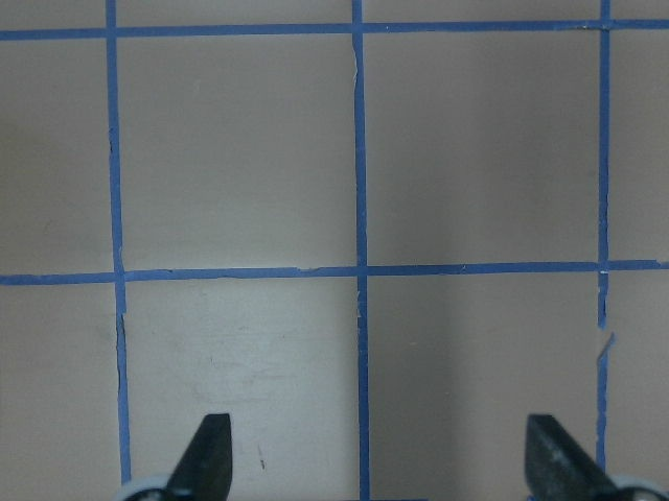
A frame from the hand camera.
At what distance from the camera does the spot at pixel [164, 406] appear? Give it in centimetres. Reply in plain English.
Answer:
The spot at pixel [164, 406] is at a depth of 48.5 centimetres.
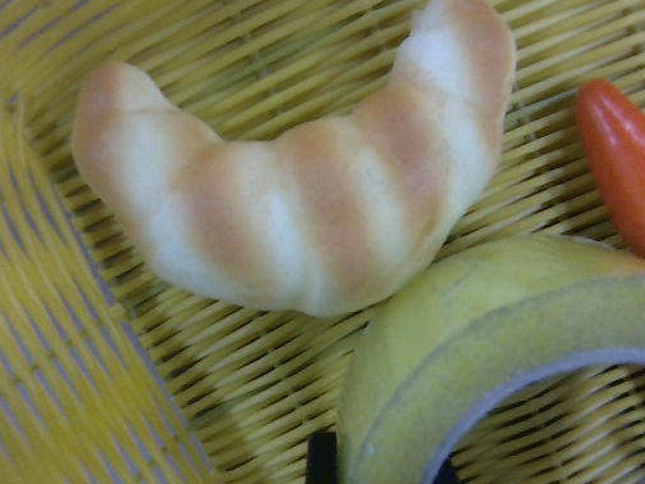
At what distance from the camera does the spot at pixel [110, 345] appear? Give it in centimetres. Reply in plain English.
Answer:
The spot at pixel [110, 345] is at a depth of 18.1 centimetres.
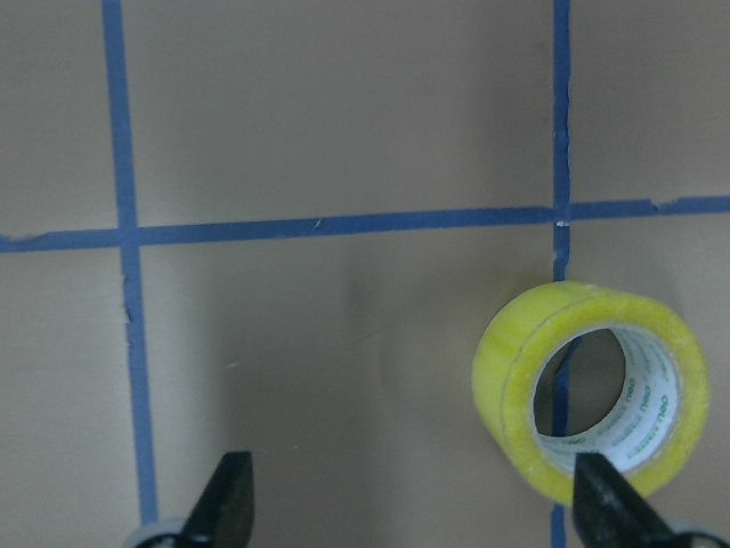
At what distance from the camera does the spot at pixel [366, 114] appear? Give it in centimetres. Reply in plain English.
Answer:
The spot at pixel [366, 114] is at a depth of 28.8 centimetres.
